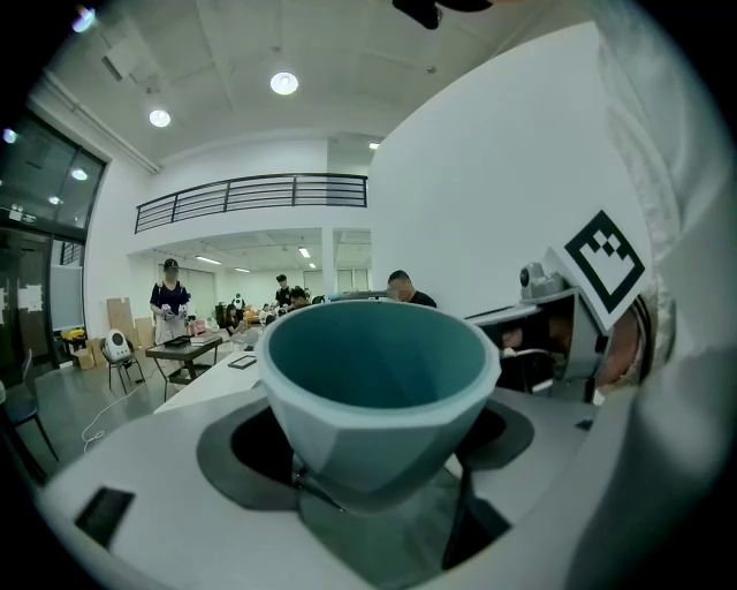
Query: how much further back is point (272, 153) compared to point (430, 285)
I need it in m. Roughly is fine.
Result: 1.6 metres
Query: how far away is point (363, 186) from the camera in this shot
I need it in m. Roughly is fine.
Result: 3.5 metres
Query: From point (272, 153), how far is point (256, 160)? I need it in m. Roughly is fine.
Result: 0.4 metres
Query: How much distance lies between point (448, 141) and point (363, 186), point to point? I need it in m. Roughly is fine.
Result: 2.8 metres
